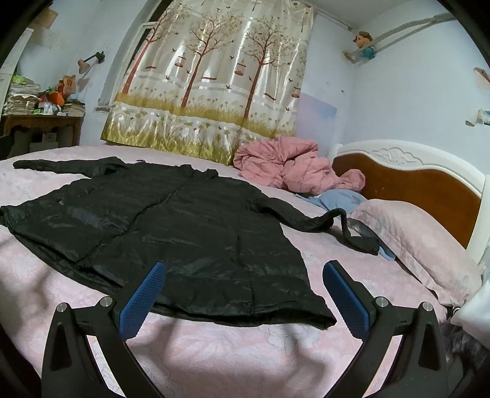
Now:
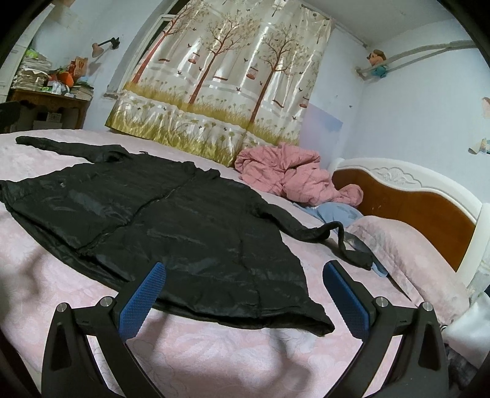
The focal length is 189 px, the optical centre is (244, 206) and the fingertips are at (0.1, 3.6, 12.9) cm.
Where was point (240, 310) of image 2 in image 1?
[234, 309]
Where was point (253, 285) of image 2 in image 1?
[249, 282]
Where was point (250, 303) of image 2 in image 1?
[244, 301]
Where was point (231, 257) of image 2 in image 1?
[229, 255]
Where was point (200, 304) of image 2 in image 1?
[193, 305]
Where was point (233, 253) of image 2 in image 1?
[230, 251]
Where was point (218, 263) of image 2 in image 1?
[213, 262]
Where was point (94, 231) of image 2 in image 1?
[91, 243]
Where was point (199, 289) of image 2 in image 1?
[194, 290]
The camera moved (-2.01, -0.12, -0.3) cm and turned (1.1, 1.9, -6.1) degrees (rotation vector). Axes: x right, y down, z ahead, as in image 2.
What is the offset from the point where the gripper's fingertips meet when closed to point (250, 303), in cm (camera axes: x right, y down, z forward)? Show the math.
Match in image 1: (244, 301)
Lens distortion: small
Without the rotation = (244, 301) rotated by (-1.1, -1.9, 6.1) degrees = (227, 305)
Parallax in x = 227 - 250 = -23 px
Pixels from centre = 227 - 244 = -17 px
Depth = (focal length * move right - pixels from centre * move ahead) / parallax = (189 * (-2.01) - (-17) * (-0.3)) / (-23) = (-379.89 - 5.1) / (-23) = -384.99 / (-23) = 16.7 cm
Right of the camera: about 0.6 cm
Down from the camera: about 9.5 cm
From the fingertips = (right, down, depth) - fingertips = (0.6, 9.5, 16.7) - (0.1, 3.6, 12.9) = (0.5, 5.9, 3.8) cm
Between the fingers? no
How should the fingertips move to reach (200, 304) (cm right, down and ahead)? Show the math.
Match in image 1: (193, 305)
Lens distortion: too large to triangulate
Depth: about 14.8 cm
Right of the camera: about -3.9 cm
Down from the camera: about 8.7 cm
From the fingertips = (right, down, depth) - fingertips = (-3.9, 8.7, 14.8) - (0.1, 3.6, 12.9) = (-4.0, 5.1, 1.9) cm
Between the fingers? no
